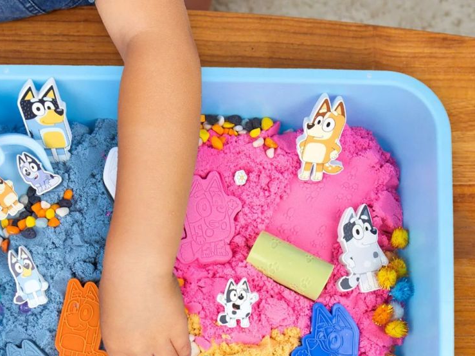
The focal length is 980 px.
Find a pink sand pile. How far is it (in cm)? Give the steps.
Pixel: (295, 227)
Edge pixels: (220, 341), (364, 129)
Apparent size = √((364 − 220)² + (341 − 129)²) = 256 px
Physical size ≈ 18.1 cm
Distance = focal length × physical size / apparent size = 980 × 18.1 / 256 = 69.3 cm
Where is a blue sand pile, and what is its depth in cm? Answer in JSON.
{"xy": [42, 320], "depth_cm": 66.5}
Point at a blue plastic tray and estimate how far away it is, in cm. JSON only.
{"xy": [222, 92], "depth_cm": 66.6}
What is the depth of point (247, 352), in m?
0.667
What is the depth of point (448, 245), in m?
0.640
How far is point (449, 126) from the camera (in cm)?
65.0
